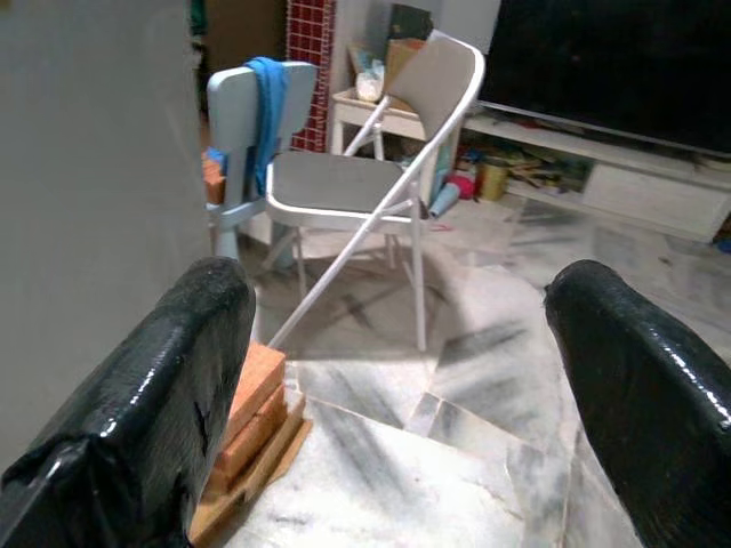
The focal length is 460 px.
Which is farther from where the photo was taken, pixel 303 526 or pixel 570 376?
pixel 303 526

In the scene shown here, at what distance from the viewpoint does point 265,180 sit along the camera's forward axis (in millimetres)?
1204

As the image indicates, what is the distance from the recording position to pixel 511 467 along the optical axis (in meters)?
1.002

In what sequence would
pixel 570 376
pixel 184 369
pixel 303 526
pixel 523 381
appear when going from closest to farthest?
pixel 184 369 < pixel 570 376 < pixel 303 526 < pixel 523 381

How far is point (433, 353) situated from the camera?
1.272 m

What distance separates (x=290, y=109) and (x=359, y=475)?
0.918 meters

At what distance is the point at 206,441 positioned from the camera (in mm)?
74

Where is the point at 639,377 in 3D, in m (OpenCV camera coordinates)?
(0.042, 0.016, 0.070)

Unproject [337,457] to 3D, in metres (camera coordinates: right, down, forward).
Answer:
(-0.060, 0.396, 0.974)

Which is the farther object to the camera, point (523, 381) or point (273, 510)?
point (523, 381)

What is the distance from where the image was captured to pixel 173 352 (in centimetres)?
6.4

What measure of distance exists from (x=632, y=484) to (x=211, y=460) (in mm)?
69

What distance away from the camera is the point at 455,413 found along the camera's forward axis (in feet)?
3.620

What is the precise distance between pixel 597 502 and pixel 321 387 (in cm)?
65.0

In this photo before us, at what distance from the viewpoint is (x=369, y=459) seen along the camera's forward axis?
0.977 metres

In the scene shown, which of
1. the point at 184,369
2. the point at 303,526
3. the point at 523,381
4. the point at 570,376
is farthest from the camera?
the point at 523,381

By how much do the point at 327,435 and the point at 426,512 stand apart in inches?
10.23

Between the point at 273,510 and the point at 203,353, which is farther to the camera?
the point at 273,510

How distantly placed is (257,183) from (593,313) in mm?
1201

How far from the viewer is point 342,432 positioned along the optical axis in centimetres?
102.5

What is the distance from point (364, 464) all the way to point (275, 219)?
55.6cm

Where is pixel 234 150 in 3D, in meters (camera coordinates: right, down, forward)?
(-0.321, -0.296, 1.119)

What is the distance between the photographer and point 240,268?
96mm
